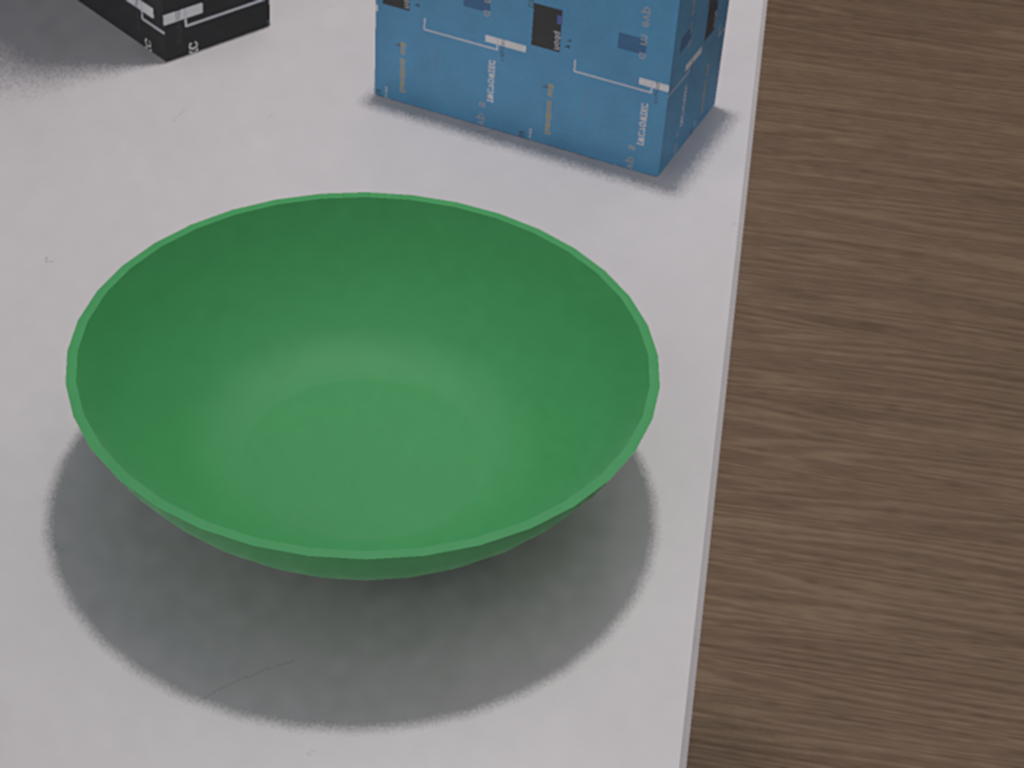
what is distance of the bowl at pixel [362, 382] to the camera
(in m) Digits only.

0.609

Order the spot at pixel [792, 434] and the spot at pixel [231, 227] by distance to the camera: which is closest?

spot at pixel [231, 227]

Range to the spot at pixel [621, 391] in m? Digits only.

0.569

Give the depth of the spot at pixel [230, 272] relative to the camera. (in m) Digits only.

0.609

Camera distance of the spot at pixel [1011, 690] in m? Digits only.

1.687

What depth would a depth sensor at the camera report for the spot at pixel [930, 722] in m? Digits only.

1.651

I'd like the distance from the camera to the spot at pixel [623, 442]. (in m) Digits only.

0.540

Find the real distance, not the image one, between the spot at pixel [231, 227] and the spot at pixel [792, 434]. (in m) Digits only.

1.396

